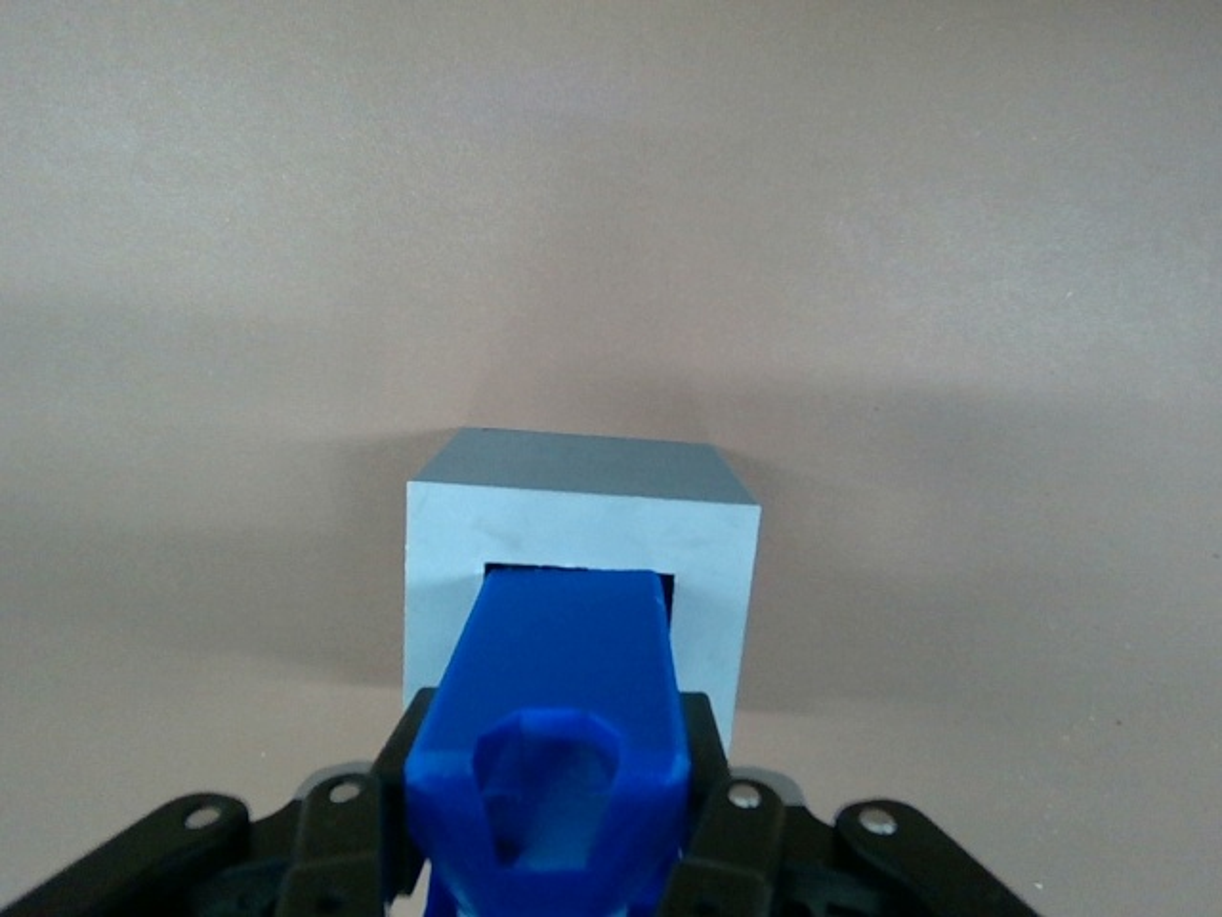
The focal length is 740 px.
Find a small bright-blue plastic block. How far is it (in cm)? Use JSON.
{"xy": [545, 772], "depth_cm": 13.0}
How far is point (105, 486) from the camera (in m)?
0.259
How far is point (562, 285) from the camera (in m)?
0.251
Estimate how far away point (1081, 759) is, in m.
0.302
